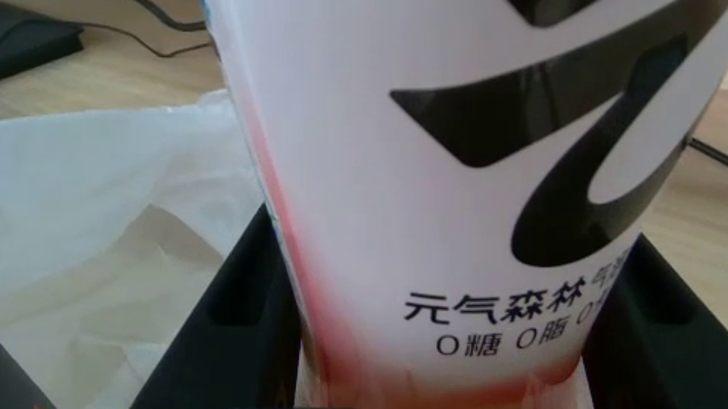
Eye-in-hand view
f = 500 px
Query: Which is the more distant of the spot at pixel column 118, row 388 and the spot at pixel column 313, row 209?
Result: the spot at pixel column 118, row 388
Query: Which has more distance from the camera: the spot at pixel column 133, row 242 or the drink bottle located at column 491, row 104?
Result: the spot at pixel column 133, row 242
Query: Given the spot at pixel column 135, row 221 and the spot at pixel column 612, row 355, return the one farther from the camera.
Result: the spot at pixel column 135, row 221
Query: How far does the spot at pixel column 422, row 44 lie from the point of view of this shot, in centimetres?
Result: 4.4 centimeters
Query: From the camera's point of view, is the spot at pixel column 74, row 239 more than 8 centimeters away? Reply YES or NO.
Result: YES
Query: Could you tell me how far apart the spot at pixel column 135, row 221 and the drink bottle located at column 491, row 104 really are, in centimetres?
Result: 20.1 centimeters
